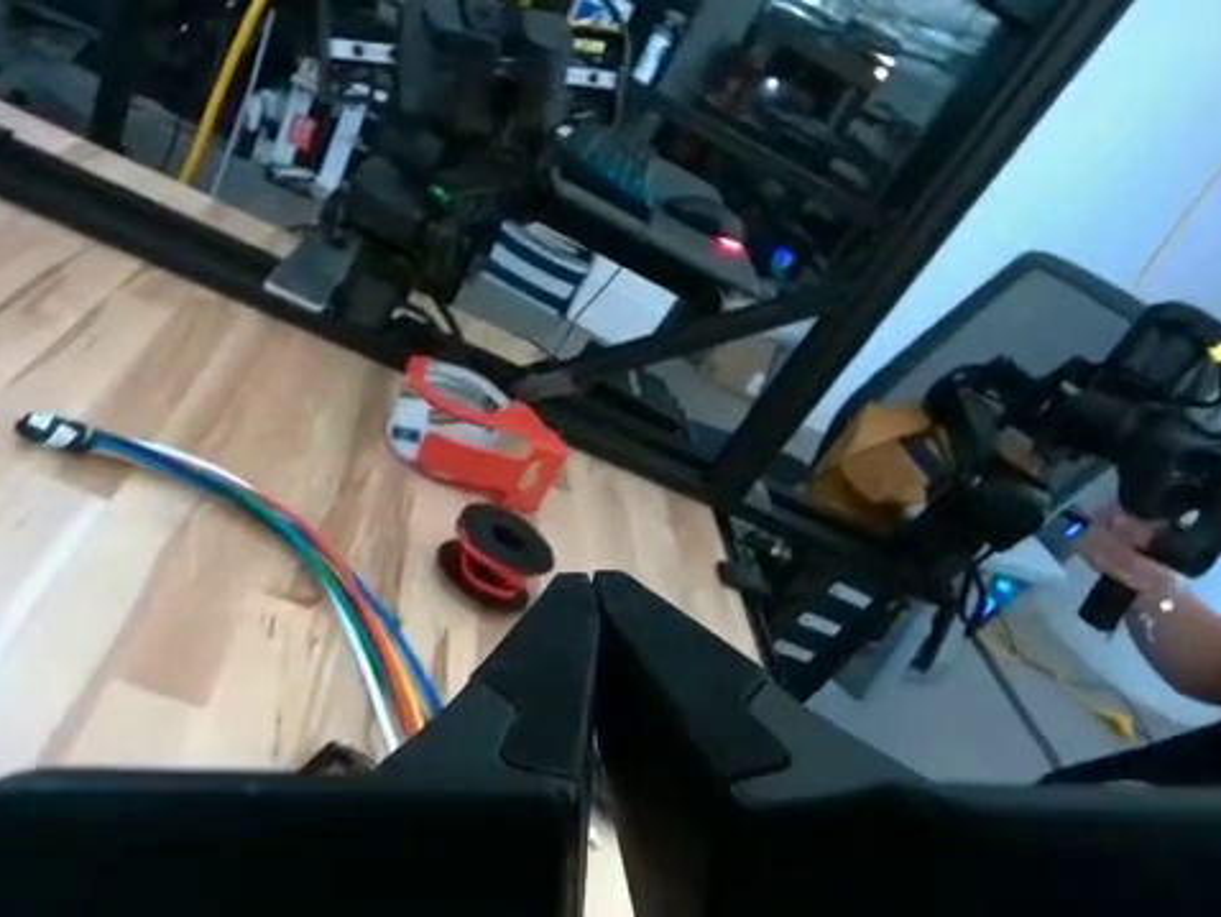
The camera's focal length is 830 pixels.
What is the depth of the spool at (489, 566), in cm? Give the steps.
Physical size ~ 6.2 cm
Opposite edges: (469, 597), (522, 518)
Size in the image = sqrt((522 - 469)**2 + (597 - 518)**2) = 95 px
Distance from the camera = focal length * physical size / size in the image = 830 * 6.2 / 95 = 54.2 cm
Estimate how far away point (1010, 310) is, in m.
1.485
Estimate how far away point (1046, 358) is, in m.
1.417
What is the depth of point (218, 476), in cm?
49.1
